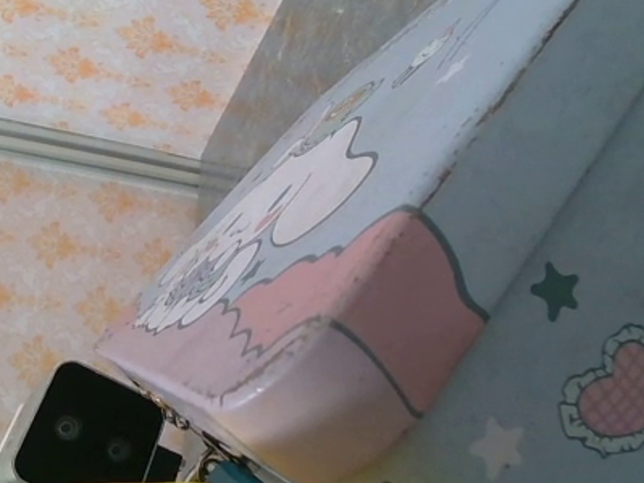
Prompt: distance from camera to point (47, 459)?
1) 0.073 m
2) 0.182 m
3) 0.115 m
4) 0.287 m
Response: 2

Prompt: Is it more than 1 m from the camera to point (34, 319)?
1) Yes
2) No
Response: 2

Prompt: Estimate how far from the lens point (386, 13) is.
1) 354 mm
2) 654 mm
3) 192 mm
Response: 1

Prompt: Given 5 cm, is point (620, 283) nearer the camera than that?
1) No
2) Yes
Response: 1

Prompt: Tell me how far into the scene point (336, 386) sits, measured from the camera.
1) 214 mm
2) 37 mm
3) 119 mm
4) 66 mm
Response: 4

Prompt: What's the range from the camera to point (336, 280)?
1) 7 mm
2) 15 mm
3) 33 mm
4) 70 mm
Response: 4

